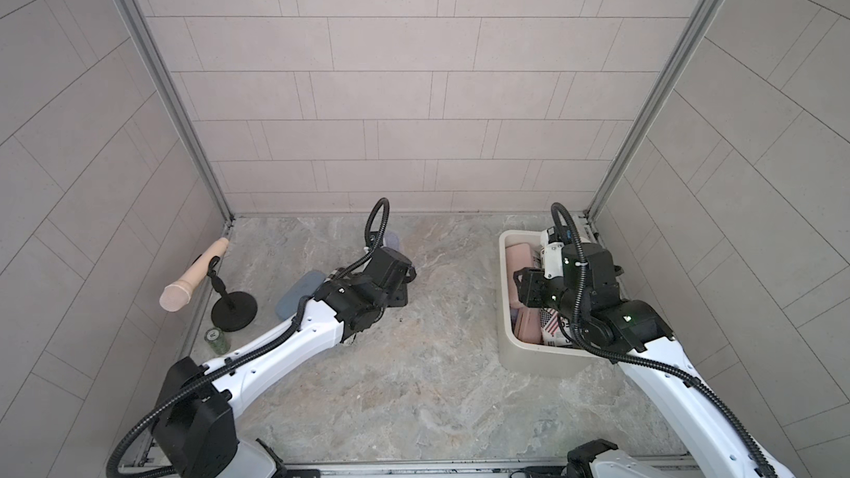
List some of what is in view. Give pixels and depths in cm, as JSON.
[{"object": "black microphone stand", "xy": [233, 311], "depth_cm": 97.0}, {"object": "beige microphone", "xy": [175, 295], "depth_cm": 72.9}]
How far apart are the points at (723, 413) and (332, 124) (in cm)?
94.4
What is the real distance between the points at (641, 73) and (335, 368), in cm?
101.3
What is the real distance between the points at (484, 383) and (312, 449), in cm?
39.7
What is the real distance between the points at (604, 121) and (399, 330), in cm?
77.0
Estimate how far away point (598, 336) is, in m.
0.523
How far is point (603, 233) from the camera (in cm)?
122.6
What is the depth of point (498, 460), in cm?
79.2
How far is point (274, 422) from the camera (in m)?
0.821
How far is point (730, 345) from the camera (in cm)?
76.5
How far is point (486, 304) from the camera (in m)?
1.018
